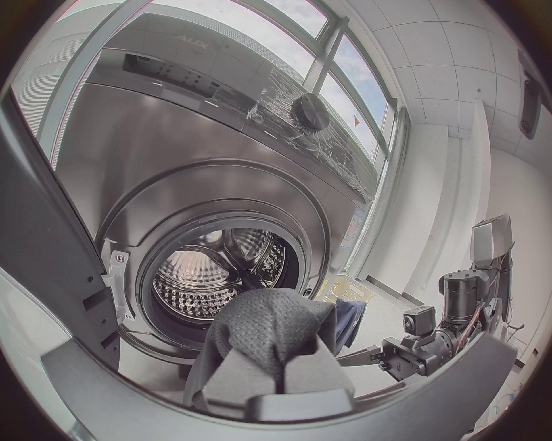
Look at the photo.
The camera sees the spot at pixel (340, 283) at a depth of 38.4 in.
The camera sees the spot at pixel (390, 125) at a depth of 66.9 in.
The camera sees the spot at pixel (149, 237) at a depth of 6.1 in.
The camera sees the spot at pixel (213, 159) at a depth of 6.5 in.
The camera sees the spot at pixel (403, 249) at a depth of 67.5 in.
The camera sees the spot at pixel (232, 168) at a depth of 7.2 in.
